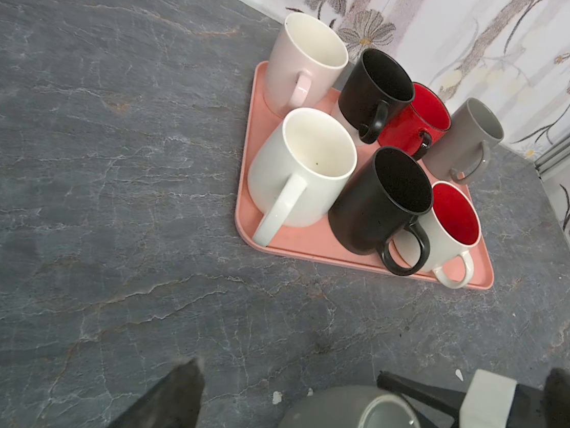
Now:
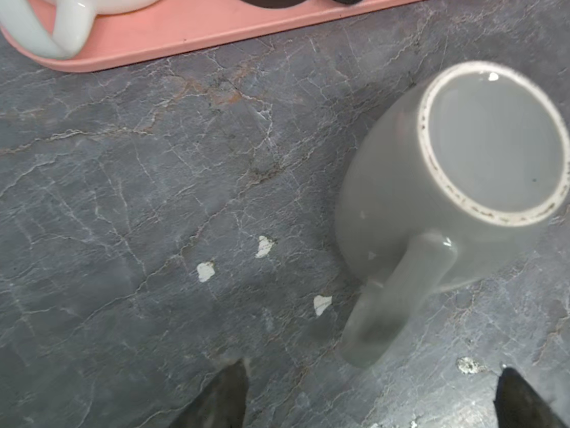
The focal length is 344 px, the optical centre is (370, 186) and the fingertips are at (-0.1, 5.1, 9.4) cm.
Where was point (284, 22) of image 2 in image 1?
[356, 265]
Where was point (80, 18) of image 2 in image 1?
[274, 226]
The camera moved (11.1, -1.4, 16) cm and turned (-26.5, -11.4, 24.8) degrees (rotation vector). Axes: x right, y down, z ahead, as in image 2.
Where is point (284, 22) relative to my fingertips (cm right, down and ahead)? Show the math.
Same point in image 1: (356, 265)
Lens distortion: small
Without the rotation = (356, 265) rotated by (26.5, 11.4, -24.8) degrees = (424, 91)
Disparity in x = 424 − 284 = 140 px
Pixels from centre = 424 − 370 = 54 px
Depth = (focal length × move right − pixels from centre × move ahead) / disparity = (344 × 11.1 − 54 × 16) / 140 = (3818.4 − 864) / 140 = 2954.4 / 140 = 21.1 cm
Right of the camera ≈ -5.3 cm
Down from the camera ≈ -9.5 cm
From the fingertips = (right, down, depth) − fingertips = (-5.3, -9.5, 21.1) − (-0.1, 5.1, 9.4) = (-5.2, -14.6, 11.7) cm
Between the fingers? no
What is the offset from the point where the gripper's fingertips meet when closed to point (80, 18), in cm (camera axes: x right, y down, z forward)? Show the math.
Same point in image 1: (274, 226)
Lens distortion: small
Without the rotation = (274, 226) rotated by (26.5, 11.4, -24.8) degrees = (333, 91)
Disparity in x = 333 − 80 = 253 px
Pixels from centre = 333 − 370 = -37 px
Depth = (focal length × move right − pixels from centre × move ahead) / disparity = (344 × 11.1 − (-37) × 16) / 253 = (3818.4 − (-592)) / 253 = 4410.4 / 253 = 17.4 cm
Right of the camera ≈ -14.8 cm
Down from the camera ≈ -8.0 cm
From the fingertips = (right, down, depth) − fingertips = (-14.8, -8.0, 17.4) − (-0.1, 5.1, 9.4) = (-14.7, -13.1, 8.0) cm
Between the fingers? no
